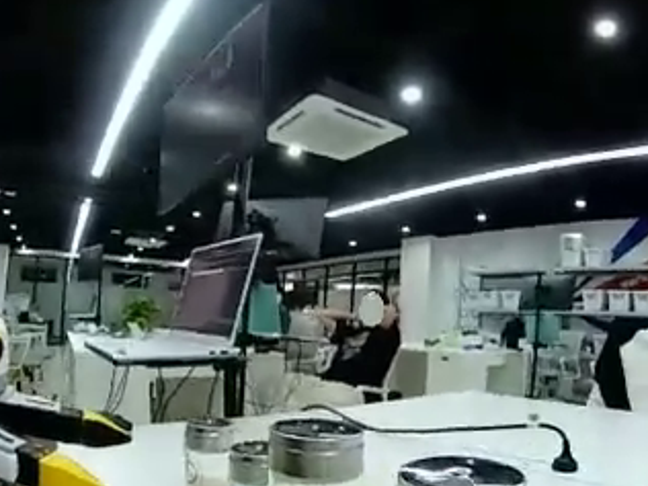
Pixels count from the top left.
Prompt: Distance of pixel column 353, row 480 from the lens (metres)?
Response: 0.21 m

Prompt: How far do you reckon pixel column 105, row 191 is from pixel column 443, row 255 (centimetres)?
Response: 470 cm

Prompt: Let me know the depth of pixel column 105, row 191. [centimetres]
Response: 523 cm

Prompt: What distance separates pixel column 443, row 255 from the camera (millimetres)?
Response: 5930 mm

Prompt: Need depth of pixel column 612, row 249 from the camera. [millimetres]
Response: 4651 mm

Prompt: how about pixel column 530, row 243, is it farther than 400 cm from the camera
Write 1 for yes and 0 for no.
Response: 1

